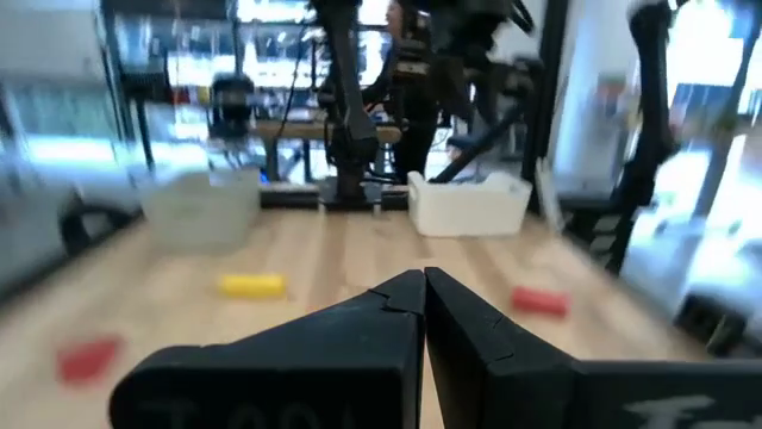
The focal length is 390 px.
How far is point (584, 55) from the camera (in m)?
3.645
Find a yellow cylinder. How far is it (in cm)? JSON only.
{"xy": [239, 286], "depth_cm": 45.2}
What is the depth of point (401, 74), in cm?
46.9
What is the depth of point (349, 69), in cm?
71.7
